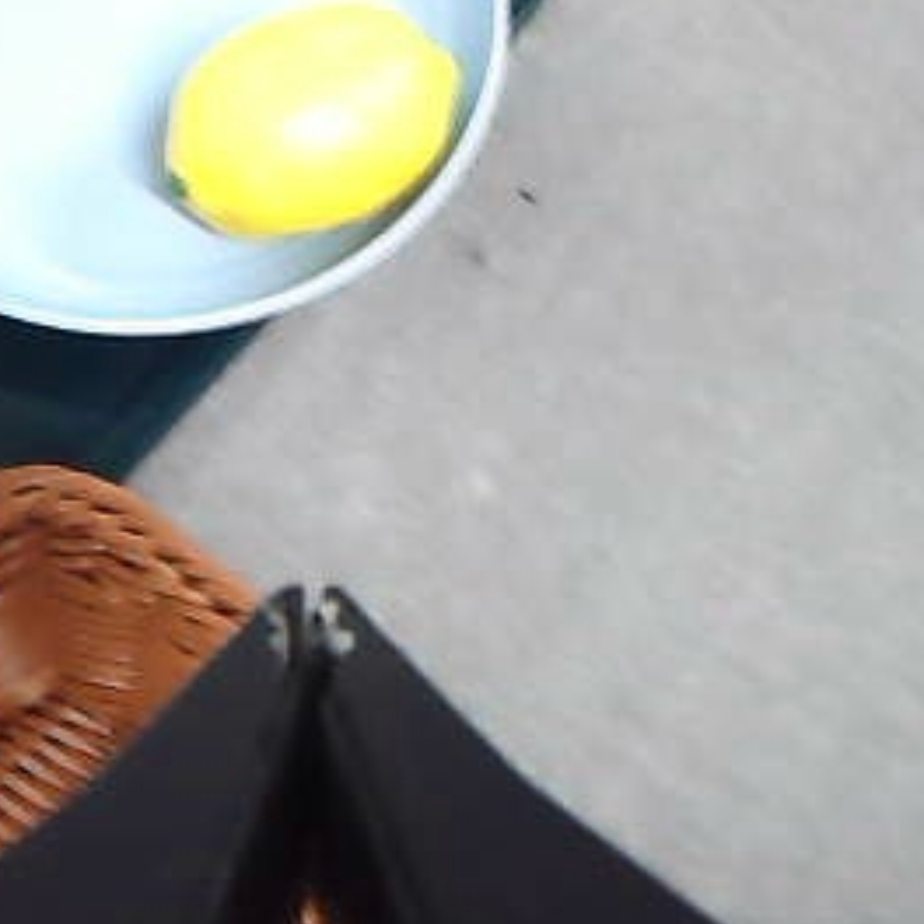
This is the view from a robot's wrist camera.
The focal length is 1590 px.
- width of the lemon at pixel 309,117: 7.5 cm
